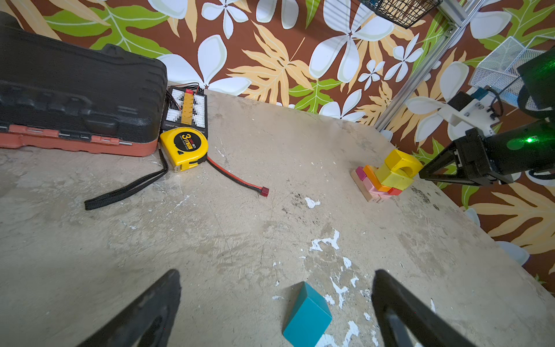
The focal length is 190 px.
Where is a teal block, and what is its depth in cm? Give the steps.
Position in the image: (308, 315)
Edge pixels: (292, 311), (328, 326)
Apparent span = √((328 - 292)² + (326 - 311)²) = 39 px
Actual span ≈ 3.6 cm
Distance = focal length · actual span / apparent span = 190 · 3.6 / 39 = 17.5 cm
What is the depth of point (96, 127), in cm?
20.8
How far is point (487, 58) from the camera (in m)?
0.494
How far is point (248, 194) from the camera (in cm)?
28.7
